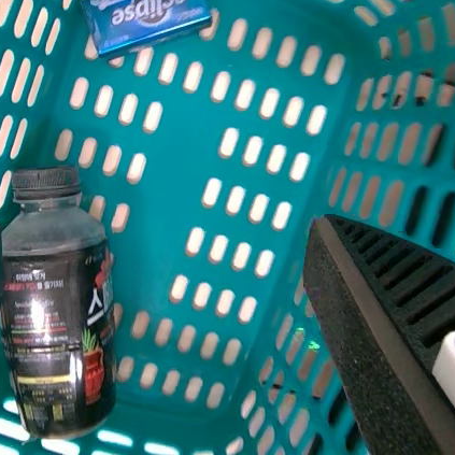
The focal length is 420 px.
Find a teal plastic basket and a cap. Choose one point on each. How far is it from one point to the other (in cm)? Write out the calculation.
Teal plastic basket: pixel (353, 84), depth ≈ 28.7 cm
Cap: pixel (33, 183), depth ≈ 24.3 cm
Difference across the image ≈ 21.5 cm
Depth difference = 28.7 − 24.3 = 4.4 cm
Distance = √(difference across the image² + depth difference²) = √(21.5² + 4.4²) = 21.9 cm
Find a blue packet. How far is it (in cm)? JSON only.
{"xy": [138, 14], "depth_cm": 26.2}
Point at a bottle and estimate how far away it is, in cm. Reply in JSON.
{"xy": [57, 323], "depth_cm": 23.8}
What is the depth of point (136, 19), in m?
0.263
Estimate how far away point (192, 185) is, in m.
0.298
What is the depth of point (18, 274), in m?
0.236
